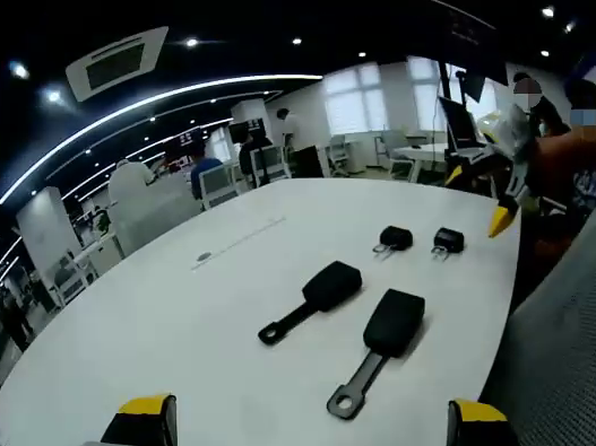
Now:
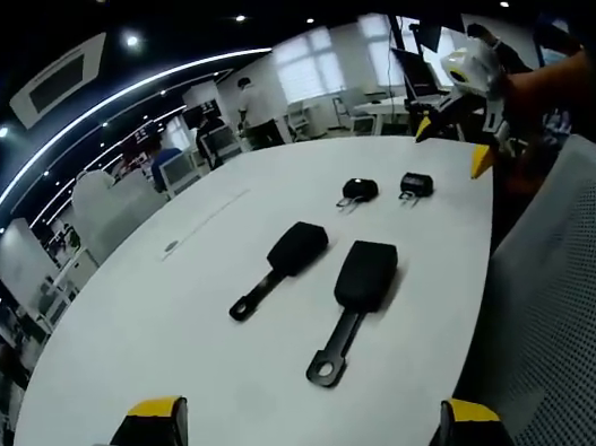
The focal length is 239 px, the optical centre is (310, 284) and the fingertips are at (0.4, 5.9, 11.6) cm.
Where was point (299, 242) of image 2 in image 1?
[334, 281]
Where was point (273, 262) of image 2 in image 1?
[307, 295]
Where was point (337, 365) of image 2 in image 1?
[356, 400]
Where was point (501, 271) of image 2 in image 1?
[516, 332]
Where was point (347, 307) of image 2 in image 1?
[373, 349]
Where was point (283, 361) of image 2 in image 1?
[303, 391]
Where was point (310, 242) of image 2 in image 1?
[345, 283]
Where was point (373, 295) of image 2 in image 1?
[398, 341]
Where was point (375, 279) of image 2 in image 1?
[402, 327]
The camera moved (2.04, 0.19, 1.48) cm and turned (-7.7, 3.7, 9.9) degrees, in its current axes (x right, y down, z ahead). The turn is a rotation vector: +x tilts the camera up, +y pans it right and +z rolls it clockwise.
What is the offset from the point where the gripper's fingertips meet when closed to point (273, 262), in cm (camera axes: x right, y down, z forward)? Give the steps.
In image 1: (307, 295)
Lens distortion: small
Corrected for the turn = (307, 295) rotated by (7.7, -3.7, -9.9) degrees = (291, 265)
Parallax in x = 291 - 273 = 18 px
Pixels from centre = 291 - 310 = -19 px
Depth = (focal length * move right - pixels from centre * move ahead) / parallax = (239 * 2.04 - (-19) * 1.48) / 18 = (487.56 - (-28.12)) / 18 = 515.68 / 18 = 28.6 cm
Right of the camera = (x - centre x) * depth / focal length = (273 - 310) * 28.6 / 239 = -4.4 cm
Down from the camera = (y - centre y) * depth / focal length = (262 - 284) * 28.6 / 239 = -2.6 cm
Offset = (right, down, depth) - fingertips = (-4.4, -2.6, 28.6) - (0.4, 5.9, 11.6) = (-4.8, -8.5, 17.0) cm
Would the fingertips close on that exact spot? no
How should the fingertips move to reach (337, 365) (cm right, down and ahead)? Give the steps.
In image 1: (356, 400)
Lens distortion: too large to triangulate
Depth: about 19.0 cm
Right of the camera: about 2.3 cm
Down from the camera: about 6.7 cm
Offset = (right, down, depth) - fingertips = (2.3, 6.7, 19.0) - (0.4, 5.9, 11.6) = (1.9, 0.8, 7.4) cm
Would the fingertips close on that exact spot? no
